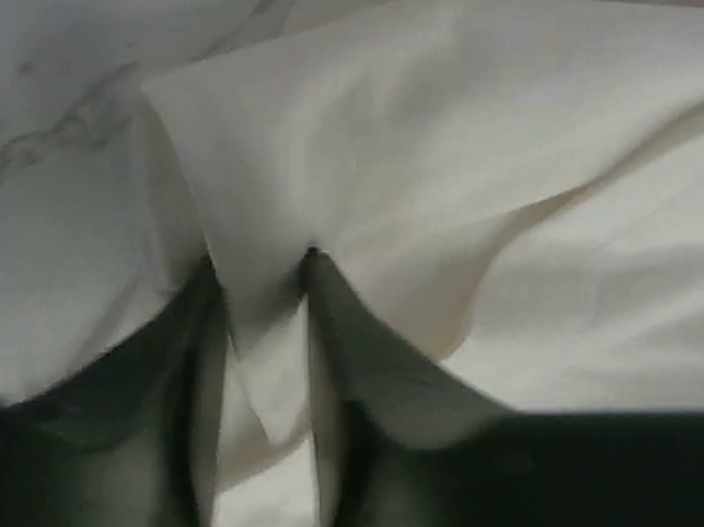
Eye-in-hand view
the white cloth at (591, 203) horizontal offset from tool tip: 7.7 cm right
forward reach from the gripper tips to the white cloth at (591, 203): 2.4 cm
